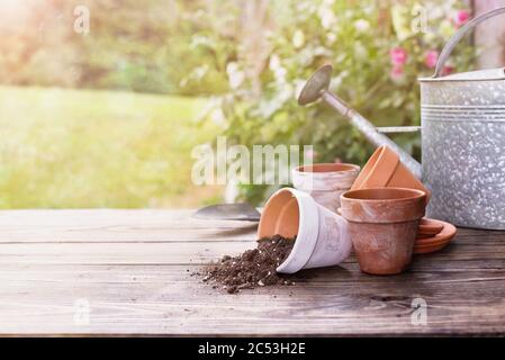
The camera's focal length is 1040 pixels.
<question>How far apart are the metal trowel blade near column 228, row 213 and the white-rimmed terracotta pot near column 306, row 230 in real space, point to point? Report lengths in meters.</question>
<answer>0.36</answer>
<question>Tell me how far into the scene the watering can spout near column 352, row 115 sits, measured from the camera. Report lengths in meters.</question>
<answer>1.63</answer>
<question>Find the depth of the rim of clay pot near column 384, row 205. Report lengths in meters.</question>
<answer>1.26</answer>
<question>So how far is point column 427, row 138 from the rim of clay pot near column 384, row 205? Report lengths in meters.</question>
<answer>0.35</answer>
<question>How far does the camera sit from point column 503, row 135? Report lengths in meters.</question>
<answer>1.49</answer>
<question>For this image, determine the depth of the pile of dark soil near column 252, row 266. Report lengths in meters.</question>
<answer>1.31</answer>
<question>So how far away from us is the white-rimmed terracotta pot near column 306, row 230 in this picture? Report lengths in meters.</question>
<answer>1.26</answer>
